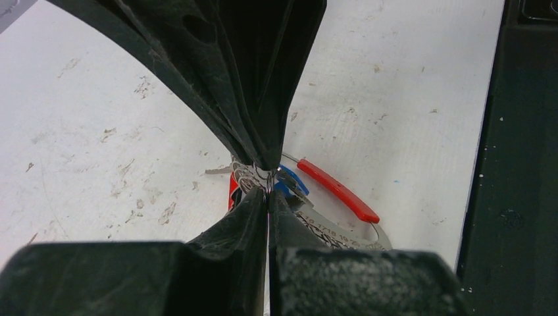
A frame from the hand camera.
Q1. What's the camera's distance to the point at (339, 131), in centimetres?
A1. The camera is 26.0cm from the point at (339, 131).

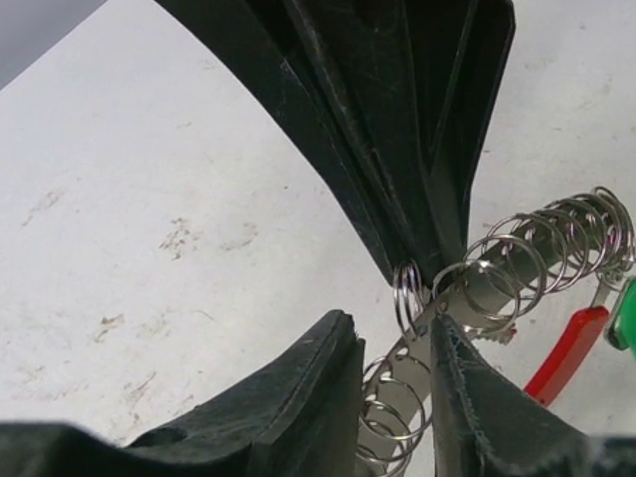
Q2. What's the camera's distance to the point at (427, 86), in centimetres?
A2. The camera is 14.3cm from the point at (427, 86).

